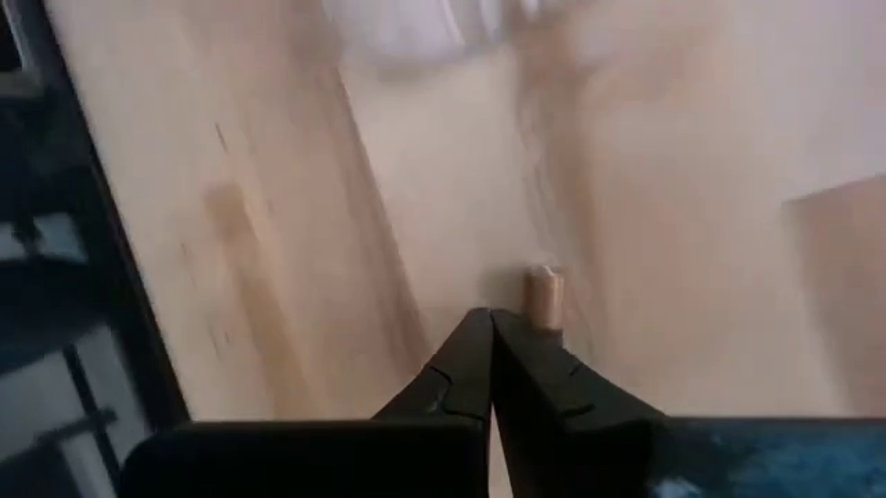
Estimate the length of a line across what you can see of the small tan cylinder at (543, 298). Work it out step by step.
Real span ≈ 1.0 cm
Opposite edges: (523, 298), (562, 298)
Span in pixels = 562 − 523 = 39 px
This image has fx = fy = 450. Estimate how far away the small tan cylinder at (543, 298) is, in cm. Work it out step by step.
Distance = focal length × real span / span in pixels = 450 × 1.0 / 39 = 11.5 cm
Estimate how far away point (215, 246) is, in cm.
15.0
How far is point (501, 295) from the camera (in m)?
0.127
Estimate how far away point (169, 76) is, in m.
0.148
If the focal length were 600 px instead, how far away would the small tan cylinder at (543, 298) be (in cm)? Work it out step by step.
Distance = focal length × real span / span in pixels = 600 × 1.0 / 39 = 15.4 cm
